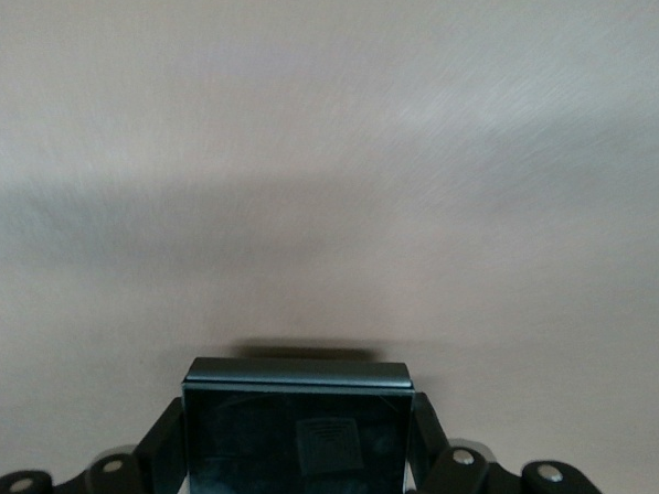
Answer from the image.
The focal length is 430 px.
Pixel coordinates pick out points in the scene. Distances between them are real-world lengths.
Between pixel x=376, y=44 and pixel x=603, y=71, how far is it?

Around 7.7 cm.

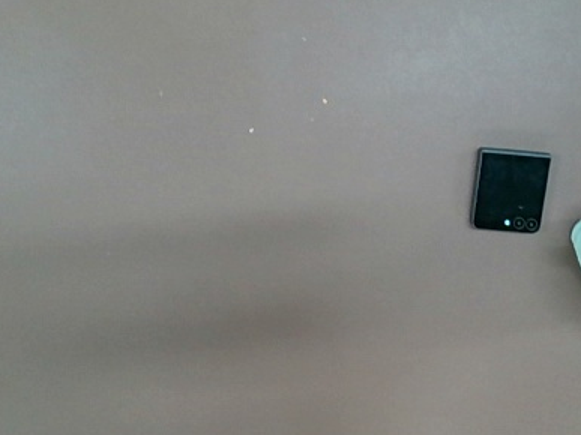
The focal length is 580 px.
Between pixel x=152, y=404 and pixel x=56, y=215, how far is it?

Around 23.7 cm.

